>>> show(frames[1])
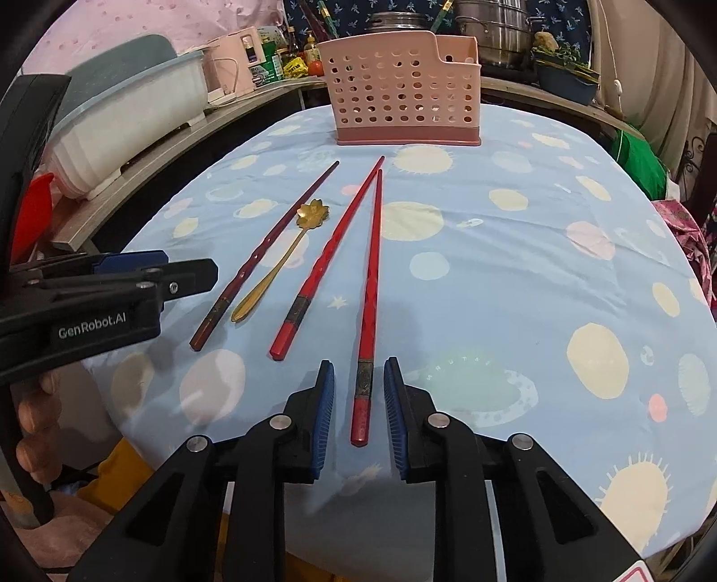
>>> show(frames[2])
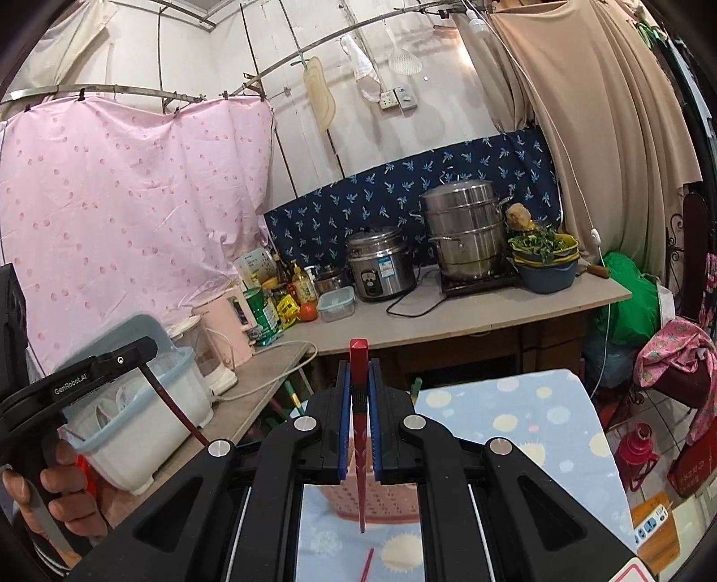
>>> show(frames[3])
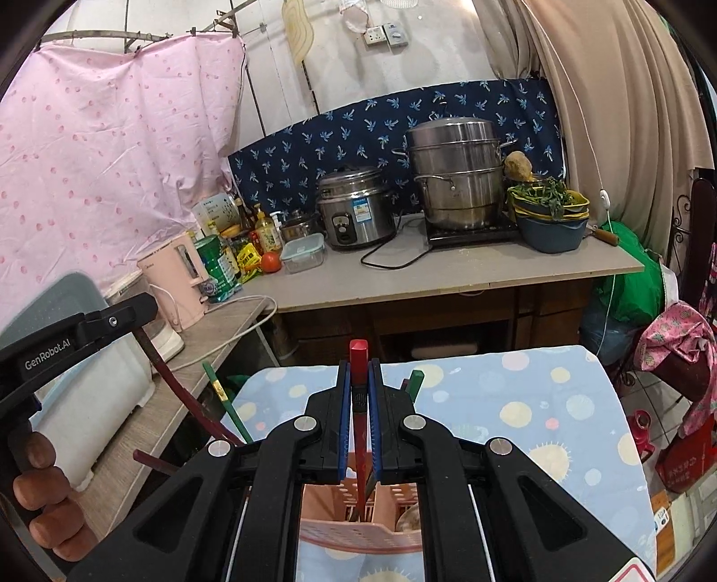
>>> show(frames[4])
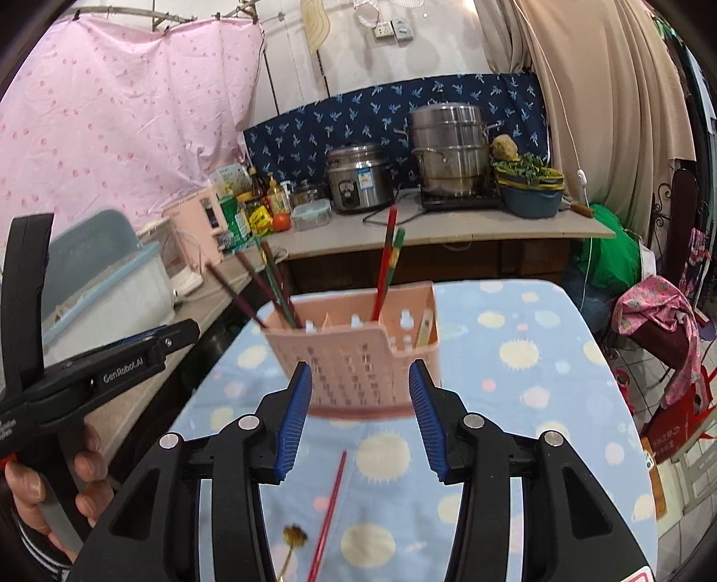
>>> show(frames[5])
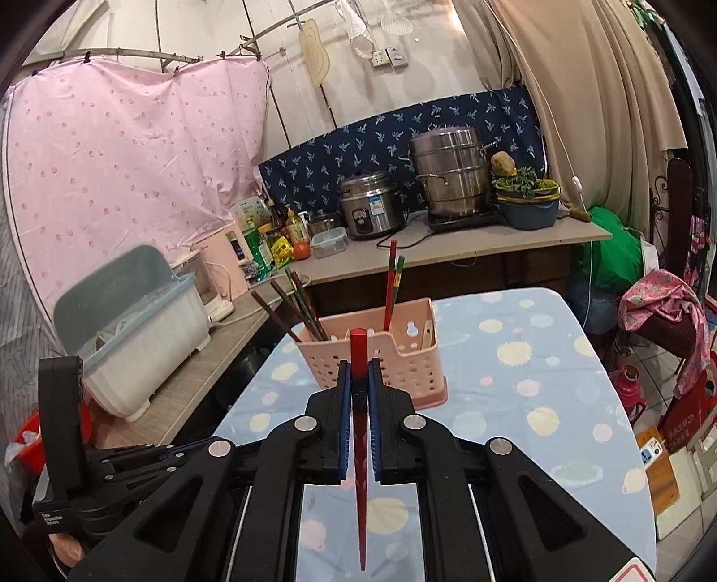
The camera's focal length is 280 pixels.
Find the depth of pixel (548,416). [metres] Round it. 0.28 m
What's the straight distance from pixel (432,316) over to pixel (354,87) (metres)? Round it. 1.36 m
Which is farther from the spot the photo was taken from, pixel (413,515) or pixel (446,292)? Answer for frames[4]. pixel (446,292)
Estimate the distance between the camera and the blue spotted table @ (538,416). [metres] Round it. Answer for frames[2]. 0.39 m
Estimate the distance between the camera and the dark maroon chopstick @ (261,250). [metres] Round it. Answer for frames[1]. 0.20 m
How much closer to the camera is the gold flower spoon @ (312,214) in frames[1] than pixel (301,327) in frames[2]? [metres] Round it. 0.88 m
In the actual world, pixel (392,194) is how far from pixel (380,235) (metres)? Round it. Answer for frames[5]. 0.18 m
